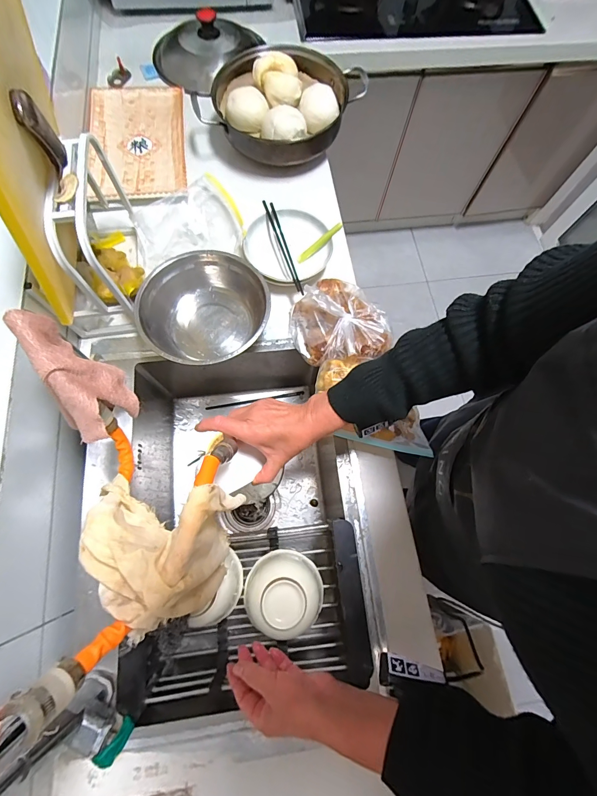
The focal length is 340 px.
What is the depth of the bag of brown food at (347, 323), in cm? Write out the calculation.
Edges: (289, 327), (390, 328)
Physical size ≈ 18.2 cm
Size in pixels = √((390 - 289)² + (328 - 327)²) = 101 px
Distance = focal length · physical size / size in pixels = 340 · 18.2 / 101 = 61.3 cm
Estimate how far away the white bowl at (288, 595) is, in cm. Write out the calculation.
Edges: (283, 549), (283, 641)
Physical size ≈ 15.1 cm
Size in pixels = 641 - 549 = 92 px
Distance = focal length · physical size / size in pixels = 340 · 15.1 / 92 = 55.8 cm
